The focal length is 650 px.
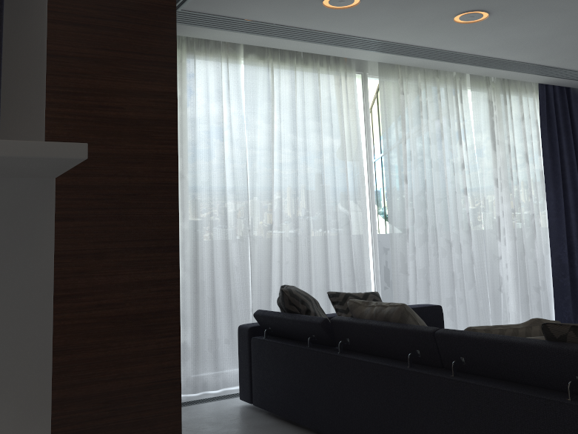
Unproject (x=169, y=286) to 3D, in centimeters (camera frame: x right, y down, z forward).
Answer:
(-52, 30, 293)

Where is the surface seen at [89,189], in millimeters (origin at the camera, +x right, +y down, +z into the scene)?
(-835, -119, 2779)

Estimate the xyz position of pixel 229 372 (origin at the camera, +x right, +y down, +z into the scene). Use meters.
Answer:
(-0.43, 1.11, 4.88)

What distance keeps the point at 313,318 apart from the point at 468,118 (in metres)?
3.31

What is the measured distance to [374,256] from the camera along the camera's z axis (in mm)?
5661

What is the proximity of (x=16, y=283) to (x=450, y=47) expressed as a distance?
16.1 feet

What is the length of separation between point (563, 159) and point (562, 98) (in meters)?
0.68

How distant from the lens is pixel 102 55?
9.28ft

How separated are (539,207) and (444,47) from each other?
2209 millimetres

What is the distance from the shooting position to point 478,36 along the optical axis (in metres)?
4.98

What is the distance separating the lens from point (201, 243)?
16.0 feet

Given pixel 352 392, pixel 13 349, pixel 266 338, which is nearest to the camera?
pixel 13 349

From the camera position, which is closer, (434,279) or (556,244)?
(434,279)

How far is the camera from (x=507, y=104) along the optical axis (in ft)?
21.2

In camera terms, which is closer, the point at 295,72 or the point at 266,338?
the point at 266,338

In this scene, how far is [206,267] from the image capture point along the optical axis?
15.9ft

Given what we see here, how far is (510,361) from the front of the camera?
249 centimetres

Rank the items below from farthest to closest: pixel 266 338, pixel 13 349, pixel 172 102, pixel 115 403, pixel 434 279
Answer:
pixel 434 279
pixel 266 338
pixel 172 102
pixel 115 403
pixel 13 349

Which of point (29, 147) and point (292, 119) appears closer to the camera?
point (29, 147)

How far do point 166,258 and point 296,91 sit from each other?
8.82 ft

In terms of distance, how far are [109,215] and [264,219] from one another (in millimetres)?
2345

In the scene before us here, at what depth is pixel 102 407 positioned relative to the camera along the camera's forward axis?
2765 millimetres

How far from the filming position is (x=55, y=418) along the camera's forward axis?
268 cm
